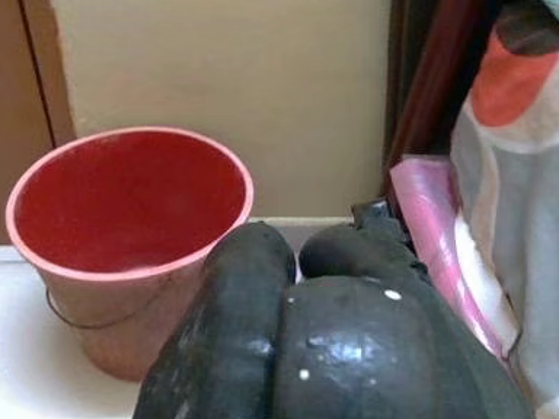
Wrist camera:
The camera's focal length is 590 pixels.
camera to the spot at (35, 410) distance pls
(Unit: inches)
~32.1 inches.

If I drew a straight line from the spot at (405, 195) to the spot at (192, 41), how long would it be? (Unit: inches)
~13.3 inches.

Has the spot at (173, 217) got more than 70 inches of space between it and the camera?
No.

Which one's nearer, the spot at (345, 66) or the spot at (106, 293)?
The spot at (106, 293).

